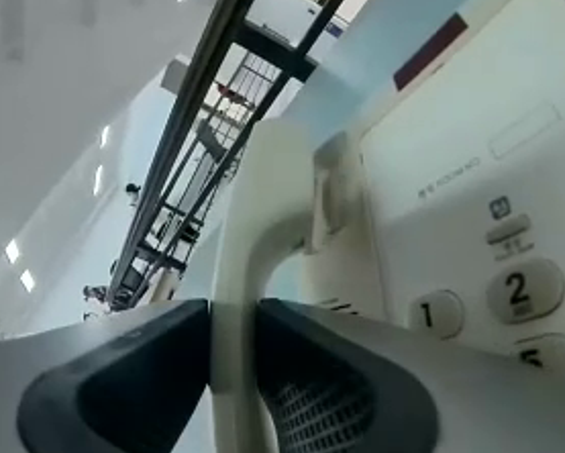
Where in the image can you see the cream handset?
(272,213)

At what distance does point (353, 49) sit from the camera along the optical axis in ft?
1.459

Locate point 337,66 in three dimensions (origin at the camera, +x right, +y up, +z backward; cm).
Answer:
(10.2, 27.0, -48.1)

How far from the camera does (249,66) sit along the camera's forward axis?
558.9 centimetres

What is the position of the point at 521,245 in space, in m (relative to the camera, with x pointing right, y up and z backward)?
(0.080, -0.010, -0.094)

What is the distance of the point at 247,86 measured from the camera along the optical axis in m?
5.702

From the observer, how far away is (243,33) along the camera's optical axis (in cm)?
66.4

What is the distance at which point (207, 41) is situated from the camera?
0.675m

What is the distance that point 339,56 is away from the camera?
49.9 cm

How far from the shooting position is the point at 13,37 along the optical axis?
2469 millimetres

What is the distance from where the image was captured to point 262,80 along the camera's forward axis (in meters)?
5.672
